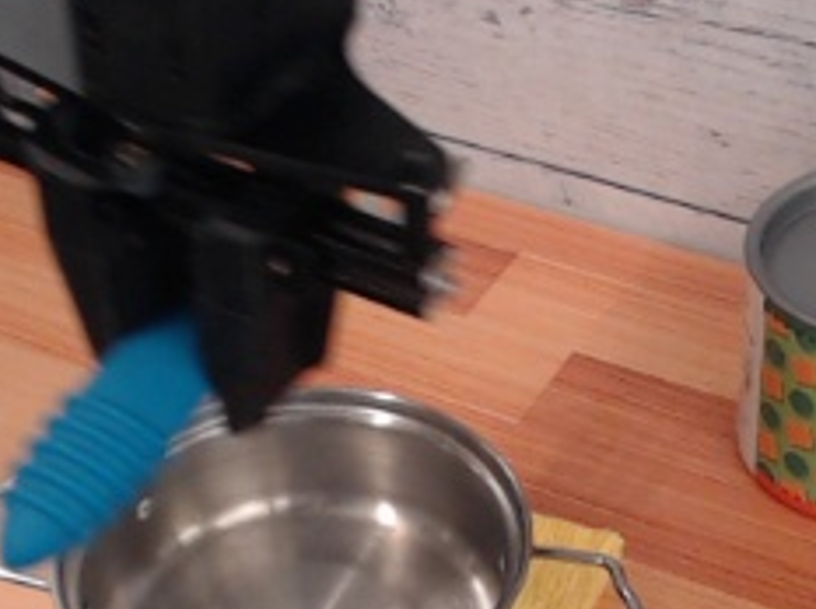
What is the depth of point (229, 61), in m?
0.344
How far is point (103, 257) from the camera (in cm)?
38.0
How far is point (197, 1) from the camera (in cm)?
33.0
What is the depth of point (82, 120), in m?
0.369
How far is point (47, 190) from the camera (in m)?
0.372
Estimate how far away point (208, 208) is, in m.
0.369
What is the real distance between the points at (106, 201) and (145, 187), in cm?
0.7
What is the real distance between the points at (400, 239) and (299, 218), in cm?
1.9
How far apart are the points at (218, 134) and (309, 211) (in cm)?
2.2
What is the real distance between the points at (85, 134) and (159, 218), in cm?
1.9
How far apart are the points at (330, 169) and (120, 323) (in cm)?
6.9
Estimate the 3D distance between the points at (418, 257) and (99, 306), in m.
0.068
